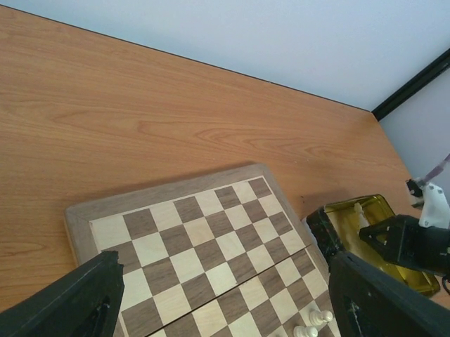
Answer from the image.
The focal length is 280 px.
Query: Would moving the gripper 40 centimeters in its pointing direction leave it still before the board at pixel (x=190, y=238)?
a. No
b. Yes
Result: a
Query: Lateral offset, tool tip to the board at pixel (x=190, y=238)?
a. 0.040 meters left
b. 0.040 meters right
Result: a
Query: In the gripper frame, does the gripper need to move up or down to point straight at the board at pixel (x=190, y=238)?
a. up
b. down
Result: b
